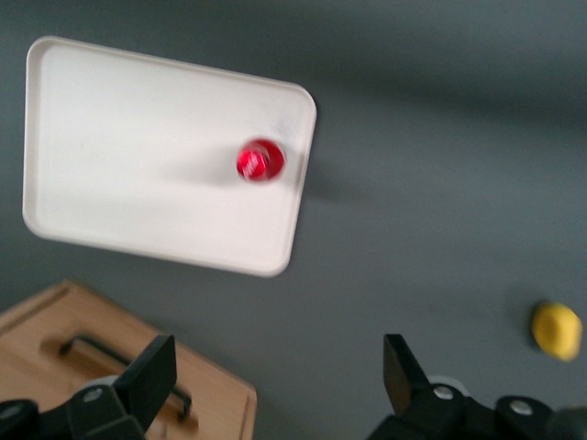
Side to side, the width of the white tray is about 27 centimeters.
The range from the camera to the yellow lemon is 51 centimeters.
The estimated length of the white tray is 38 centimeters.
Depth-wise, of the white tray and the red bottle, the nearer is the red bottle.
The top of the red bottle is 18 centimeters above the work surface.
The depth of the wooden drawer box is 40 centimeters.
